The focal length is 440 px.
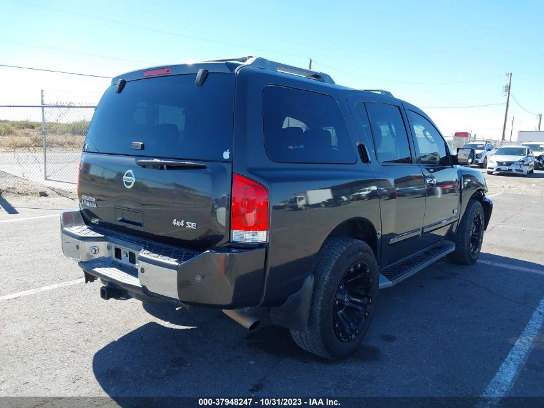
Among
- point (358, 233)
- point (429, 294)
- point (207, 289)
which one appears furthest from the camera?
point (429, 294)

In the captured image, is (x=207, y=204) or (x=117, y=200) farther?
(x=117, y=200)

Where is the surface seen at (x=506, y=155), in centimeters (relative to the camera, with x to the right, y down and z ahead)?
(1206, -252, 2247)

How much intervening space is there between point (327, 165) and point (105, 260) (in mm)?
1744

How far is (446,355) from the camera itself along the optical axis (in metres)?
3.33

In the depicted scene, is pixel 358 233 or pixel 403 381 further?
pixel 358 233

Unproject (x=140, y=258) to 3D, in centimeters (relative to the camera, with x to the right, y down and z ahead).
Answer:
(-81, 34, 270)

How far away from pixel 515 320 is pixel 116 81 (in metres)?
4.11

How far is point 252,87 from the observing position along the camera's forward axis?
274cm

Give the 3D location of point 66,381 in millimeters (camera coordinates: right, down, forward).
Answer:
(-1332, 1150, 2827)

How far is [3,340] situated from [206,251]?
197cm

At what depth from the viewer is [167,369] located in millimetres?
3001

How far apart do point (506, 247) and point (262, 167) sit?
19.0ft

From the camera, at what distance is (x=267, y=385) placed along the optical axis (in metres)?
2.85

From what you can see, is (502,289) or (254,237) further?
(502,289)

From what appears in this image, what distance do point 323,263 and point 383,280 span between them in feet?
2.80

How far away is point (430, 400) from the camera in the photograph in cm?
275

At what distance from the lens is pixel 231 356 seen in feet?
10.6

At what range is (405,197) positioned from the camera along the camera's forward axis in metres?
3.97

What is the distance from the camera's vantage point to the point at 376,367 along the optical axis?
314 cm

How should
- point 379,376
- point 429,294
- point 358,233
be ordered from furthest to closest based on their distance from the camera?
point 429,294 → point 358,233 → point 379,376

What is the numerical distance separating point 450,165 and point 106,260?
12.8 ft

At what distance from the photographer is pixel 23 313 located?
379cm
